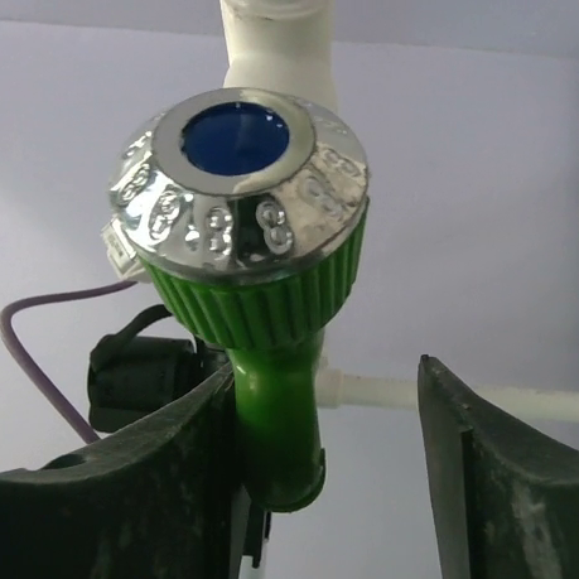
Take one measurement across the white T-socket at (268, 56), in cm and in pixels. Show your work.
Real size ≈ 3.1 cm
Endpoints: (228, 56), (331, 56)
Size in the image = 331 - 228 = 103 px
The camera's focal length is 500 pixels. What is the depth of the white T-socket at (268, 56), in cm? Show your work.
Depth = focal length × real size / size in the image = 500 × 3.1 / 103 = 15.0 cm
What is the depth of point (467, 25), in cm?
70.2
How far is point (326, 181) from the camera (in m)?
0.08
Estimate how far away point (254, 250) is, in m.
0.07
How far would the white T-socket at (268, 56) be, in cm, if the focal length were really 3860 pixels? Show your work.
Depth = focal length × real size / size in the image = 3860 × 3.1 / 103 = 116.2 cm
